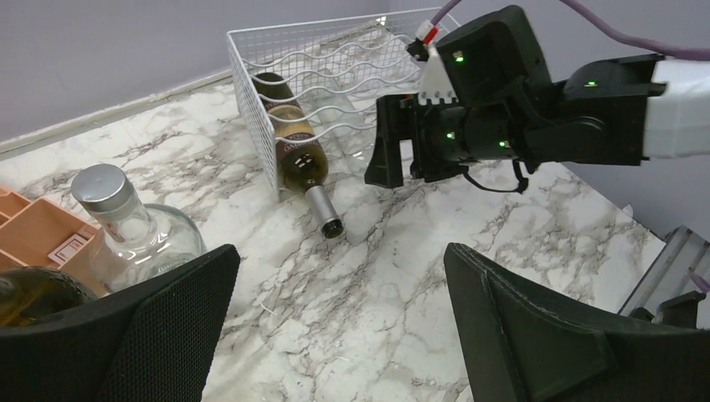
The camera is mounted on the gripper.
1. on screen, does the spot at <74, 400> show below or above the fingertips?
Below
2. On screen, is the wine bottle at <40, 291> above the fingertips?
No
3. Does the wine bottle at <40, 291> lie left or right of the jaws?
Left
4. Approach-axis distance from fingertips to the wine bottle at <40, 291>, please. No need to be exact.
24 mm
